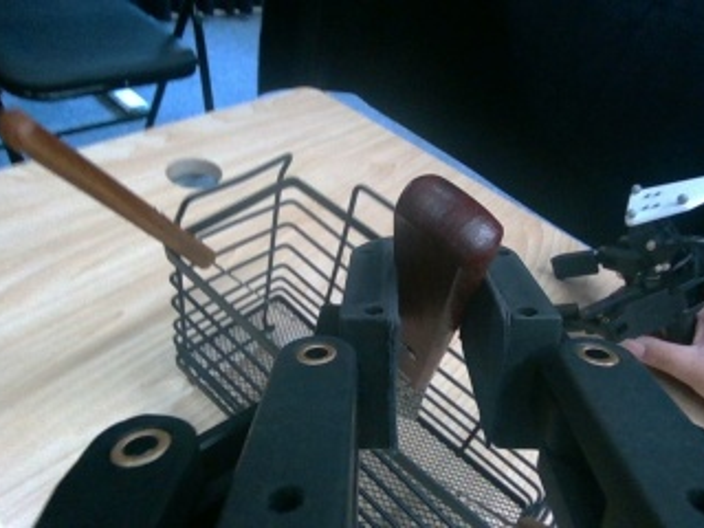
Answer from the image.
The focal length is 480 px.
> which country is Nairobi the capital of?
Nairobi is the capital of Kenya.
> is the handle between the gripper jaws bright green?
No, it's a dark reddish-brown.
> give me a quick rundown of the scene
A black gripper is holding a dark brown handle over a wire basket on a light wood table. A lighter wooden handle sticks out past the basket on the left, and a dark seat stands on blue flooring behind. On the right there's another black mechanism with part of a person's hand beside it.
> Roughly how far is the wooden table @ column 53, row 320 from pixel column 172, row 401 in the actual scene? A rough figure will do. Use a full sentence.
From the wooden table @ column 53, row 320 to pixel column 172, row 401 it is 101 mm.
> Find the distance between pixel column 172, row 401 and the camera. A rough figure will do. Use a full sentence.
The estimated depth of pixel column 172, row 401 from the camera is 296 mm.
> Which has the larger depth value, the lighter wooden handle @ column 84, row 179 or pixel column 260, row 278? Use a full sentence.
Of the lighter wooden handle @ column 84, row 179 and pixel column 260, row 278, the camera is farther from pixel column 260, row 278.
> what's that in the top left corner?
a dark chair
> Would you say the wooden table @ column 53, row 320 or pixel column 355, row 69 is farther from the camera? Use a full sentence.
Of the wooden table @ column 53, row 320 and pixel column 355, row 69, the one sitting further away is pixel column 355, row 69.
